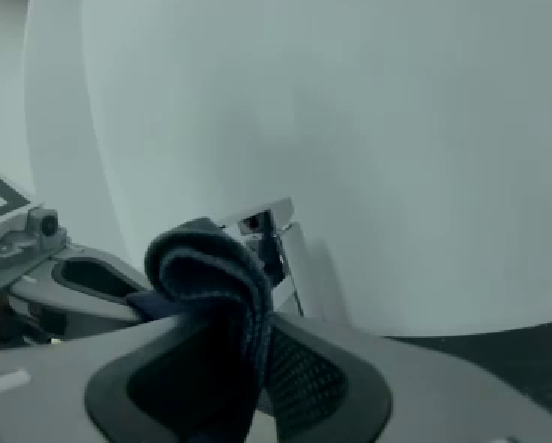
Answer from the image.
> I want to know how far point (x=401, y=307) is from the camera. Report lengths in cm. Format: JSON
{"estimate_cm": 22.6}
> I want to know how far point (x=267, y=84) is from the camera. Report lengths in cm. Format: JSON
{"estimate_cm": 23.4}
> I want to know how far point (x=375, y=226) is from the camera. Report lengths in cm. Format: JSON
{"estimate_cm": 22.1}
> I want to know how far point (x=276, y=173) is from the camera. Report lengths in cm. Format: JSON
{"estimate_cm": 26.2}
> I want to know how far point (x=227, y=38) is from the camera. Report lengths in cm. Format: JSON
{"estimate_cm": 23.9}
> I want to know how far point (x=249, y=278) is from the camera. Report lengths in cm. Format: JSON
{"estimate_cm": 9.2}
